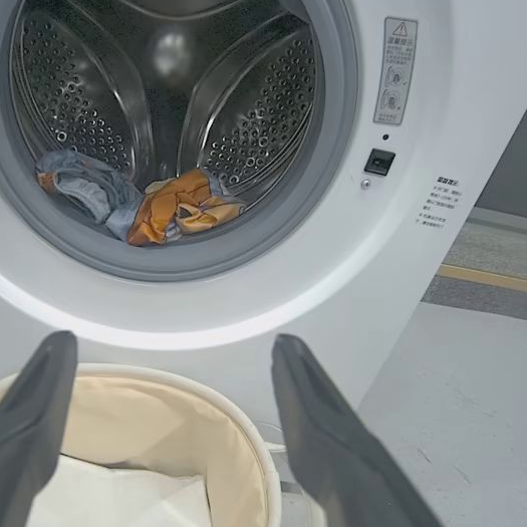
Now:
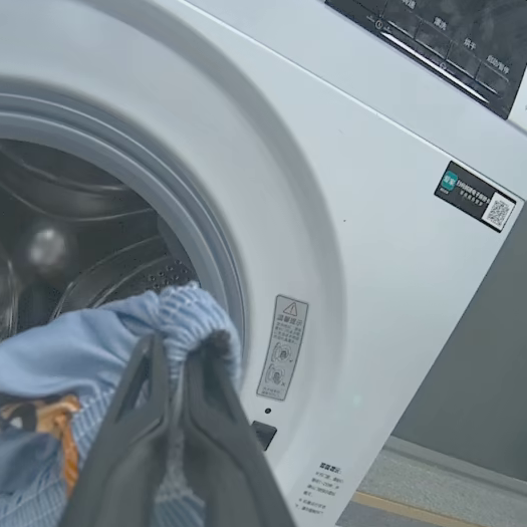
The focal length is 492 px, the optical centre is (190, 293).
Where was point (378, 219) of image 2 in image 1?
out of view
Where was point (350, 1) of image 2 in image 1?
out of view
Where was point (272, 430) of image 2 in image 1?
[390, 155]
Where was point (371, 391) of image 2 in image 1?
[487, 101]
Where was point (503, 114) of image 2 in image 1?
out of view
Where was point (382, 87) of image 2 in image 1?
out of view
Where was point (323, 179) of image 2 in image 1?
out of view
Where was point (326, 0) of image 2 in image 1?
out of view
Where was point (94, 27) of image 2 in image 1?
out of view
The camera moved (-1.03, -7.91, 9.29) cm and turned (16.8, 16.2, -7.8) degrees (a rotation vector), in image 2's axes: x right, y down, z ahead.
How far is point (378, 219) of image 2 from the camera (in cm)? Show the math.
In image 1: out of view, so can't triangulate
Estimated depth ≈ 33.1 cm
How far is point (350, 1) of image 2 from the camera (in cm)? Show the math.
In image 1: out of view, so can't triangulate
Estimated depth ≈ 28.9 cm
